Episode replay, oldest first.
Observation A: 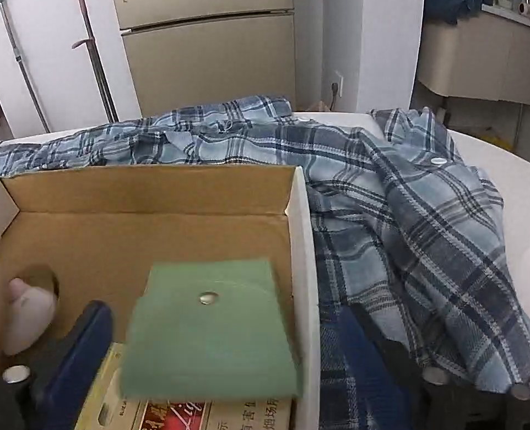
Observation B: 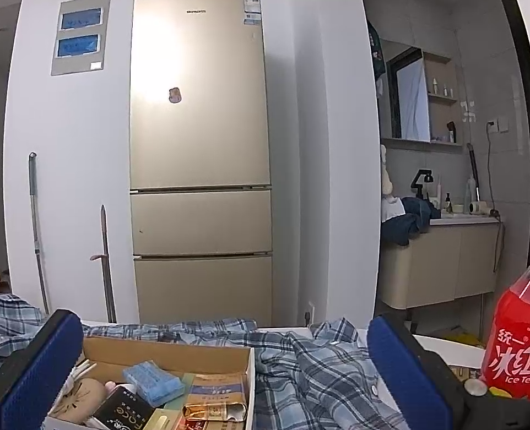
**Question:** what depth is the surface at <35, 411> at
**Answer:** around 0.061m

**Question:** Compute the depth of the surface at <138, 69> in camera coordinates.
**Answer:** around 1.142m

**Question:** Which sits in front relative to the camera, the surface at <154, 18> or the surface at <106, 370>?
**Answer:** the surface at <106, 370>

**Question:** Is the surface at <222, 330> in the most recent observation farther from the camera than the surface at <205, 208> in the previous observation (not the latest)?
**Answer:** yes

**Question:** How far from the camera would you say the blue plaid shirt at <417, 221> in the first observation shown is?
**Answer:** around 0.177m

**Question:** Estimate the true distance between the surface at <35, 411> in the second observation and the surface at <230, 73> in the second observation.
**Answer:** around 1.280m

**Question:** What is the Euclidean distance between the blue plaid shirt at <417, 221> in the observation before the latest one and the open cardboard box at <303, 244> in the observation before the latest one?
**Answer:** around 0.068m

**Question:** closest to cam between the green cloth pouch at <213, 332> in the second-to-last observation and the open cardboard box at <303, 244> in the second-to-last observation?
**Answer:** the green cloth pouch

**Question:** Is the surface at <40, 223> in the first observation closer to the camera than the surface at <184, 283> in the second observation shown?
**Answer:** yes

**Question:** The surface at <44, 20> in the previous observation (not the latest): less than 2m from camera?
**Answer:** yes

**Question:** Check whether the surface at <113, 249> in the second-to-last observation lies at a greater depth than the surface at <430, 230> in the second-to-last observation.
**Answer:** yes

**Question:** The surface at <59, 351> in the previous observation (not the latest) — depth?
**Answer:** around 0.073m

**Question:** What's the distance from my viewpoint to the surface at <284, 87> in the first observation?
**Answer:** around 1.047m

